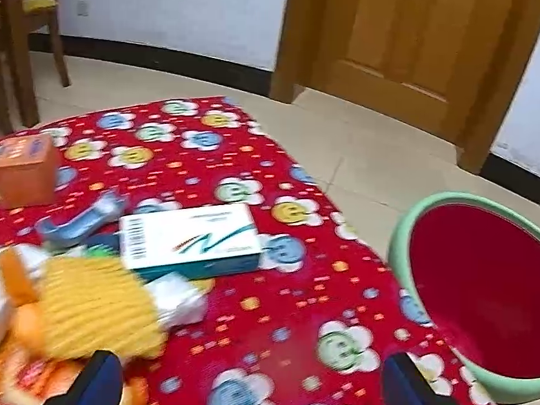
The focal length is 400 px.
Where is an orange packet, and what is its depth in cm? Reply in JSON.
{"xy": [48, 382], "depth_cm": 17.5}
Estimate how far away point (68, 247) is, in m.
0.263
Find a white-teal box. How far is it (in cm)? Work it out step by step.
Pixel: (190, 237)
Edge pixels: (119, 252), (259, 236)
Apparent size = √((259 − 119)² + (252 − 236)²) = 141 px
Real size ≈ 9.2 cm
Distance from the camera = focal length × real size / apparent size = 400 × 9.2 / 141 = 26.1 cm
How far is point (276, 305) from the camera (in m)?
0.252
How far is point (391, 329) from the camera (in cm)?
24.9
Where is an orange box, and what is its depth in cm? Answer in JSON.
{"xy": [25, 169], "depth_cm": 26.3}
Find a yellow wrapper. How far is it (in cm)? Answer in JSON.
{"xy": [99, 308], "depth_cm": 17.9}
